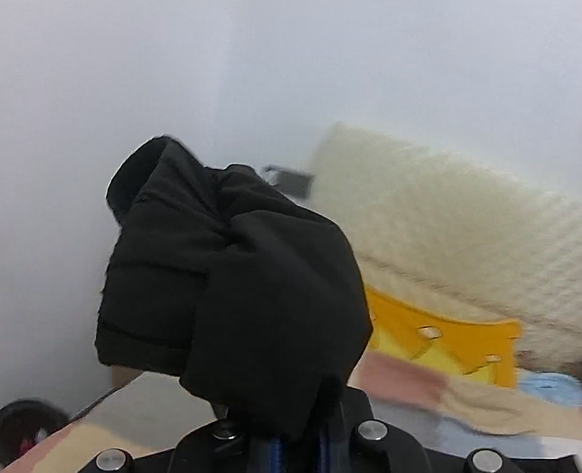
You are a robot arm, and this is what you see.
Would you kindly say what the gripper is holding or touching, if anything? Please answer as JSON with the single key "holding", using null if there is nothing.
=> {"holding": "black cloth item"}
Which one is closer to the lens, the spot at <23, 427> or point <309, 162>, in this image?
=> The spot at <23, 427>
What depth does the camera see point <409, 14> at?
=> 0.957 meters
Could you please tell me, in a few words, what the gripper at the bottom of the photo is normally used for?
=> Grasping and moving objects
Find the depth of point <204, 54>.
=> 1.122 meters
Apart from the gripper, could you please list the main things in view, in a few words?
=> Black cloth item, flat yellow item, cream textured panel, pale wall, multicoloured surface, dark round object
